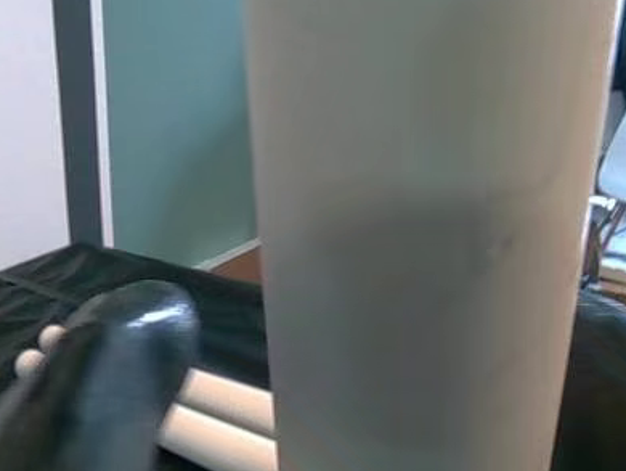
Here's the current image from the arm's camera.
Please estimate how far the point at 546,94 lies from the point at 389,304. [cm] roughly 2.4 centimeters
Quick one: depth of the point at 34,274 (cm)? roughly 73.7 centimeters
distance camera the point at 546,94
[cm] roughly 5.9 centimeters
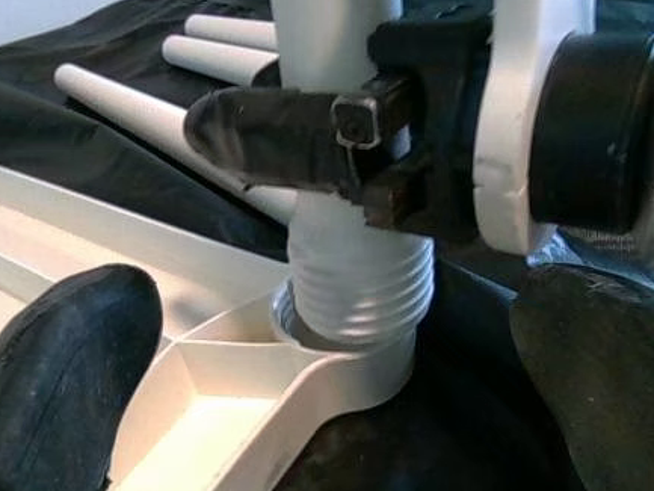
Please estimate how far the corner socket at 364,372 lies from the point at 598,422. [cm] roughly 12.3 centimeters
Quick one: depth of the point at 598,422 (cm)? roughly 8.1 centimeters
distance camera the corner socket at 364,372
[cm] roughly 20.0 centimeters
